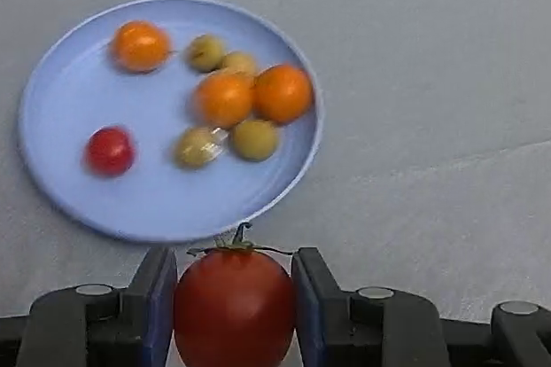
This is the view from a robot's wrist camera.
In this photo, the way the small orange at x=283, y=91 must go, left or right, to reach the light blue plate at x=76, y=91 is left.
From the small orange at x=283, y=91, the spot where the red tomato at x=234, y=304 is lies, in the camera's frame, 3 cm to the left, 5 cm down and 29 cm back.
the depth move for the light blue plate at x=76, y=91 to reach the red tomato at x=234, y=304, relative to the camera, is closer
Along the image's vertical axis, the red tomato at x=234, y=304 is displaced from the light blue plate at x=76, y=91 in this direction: down.
